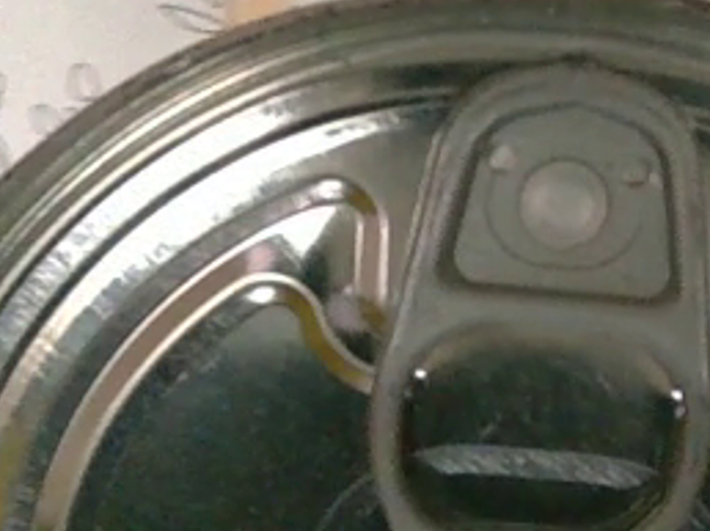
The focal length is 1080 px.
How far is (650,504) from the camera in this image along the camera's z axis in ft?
0.211

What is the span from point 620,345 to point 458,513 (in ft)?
0.047

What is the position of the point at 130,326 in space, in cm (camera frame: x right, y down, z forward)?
(-1.4, 0.4, 7.3)

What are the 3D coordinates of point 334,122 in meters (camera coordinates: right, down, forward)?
(-0.001, -0.010, 0.072)

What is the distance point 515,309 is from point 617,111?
0.57 inches

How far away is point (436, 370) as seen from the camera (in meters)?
0.066

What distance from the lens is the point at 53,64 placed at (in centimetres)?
18.5

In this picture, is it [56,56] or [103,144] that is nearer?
[103,144]

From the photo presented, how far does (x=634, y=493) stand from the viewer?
0.065 metres

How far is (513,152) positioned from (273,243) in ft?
0.057

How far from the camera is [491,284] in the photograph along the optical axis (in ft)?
0.217

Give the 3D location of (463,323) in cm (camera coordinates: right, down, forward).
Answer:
(0.7, 0.4, 6.6)

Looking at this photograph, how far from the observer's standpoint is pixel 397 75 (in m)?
0.072

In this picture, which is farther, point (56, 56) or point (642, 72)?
point (56, 56)

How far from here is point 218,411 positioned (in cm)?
7.3

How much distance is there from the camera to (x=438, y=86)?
0.071 m

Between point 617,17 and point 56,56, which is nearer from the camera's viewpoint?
point 617,17

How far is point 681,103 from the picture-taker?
6.8 cm
